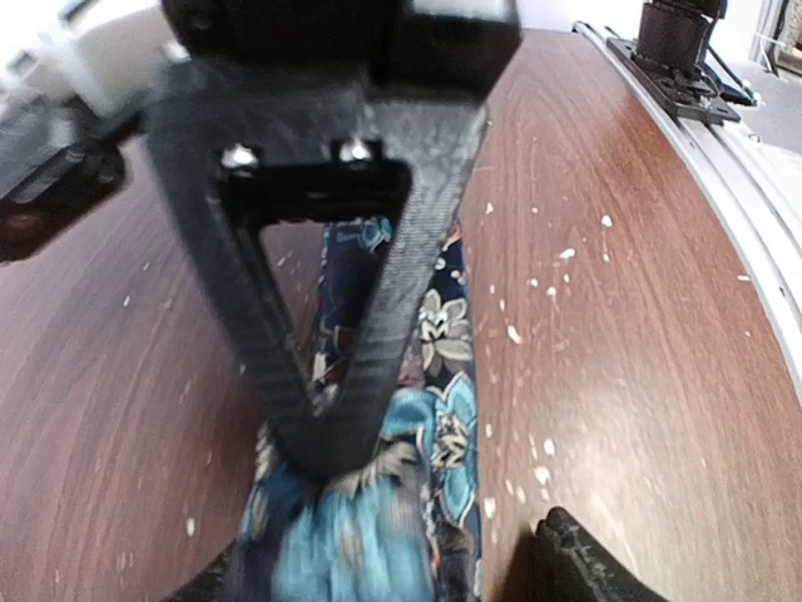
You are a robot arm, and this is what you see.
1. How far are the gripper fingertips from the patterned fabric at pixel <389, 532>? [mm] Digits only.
27
